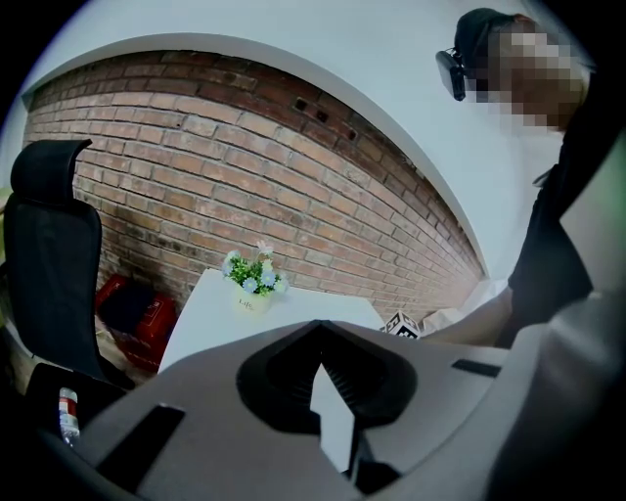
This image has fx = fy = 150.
1. what is distance between pixel x=274, y=232 and the brick wall at x=294, y=177
(Unit: inches) Leave out the unit.
7.9
2. Estimate how far from the lens the brick wall at x=294, y=177 is. (Unit: inches) Leave out the unit.
17.7
3. Please compute the straight-line distance between pixel x=199, y=192 and pixel x=362, y=266. (Unit: inches) Leave out the unit.
28.6
4. what is distance of pixel x=274, y=232 to the camera
(Unit: inches) Leave out the unit.
20.1
5. How far away does pixel x=429, y=308 sit from the point where this was shot (inches)? Leave out the unit.
48.8
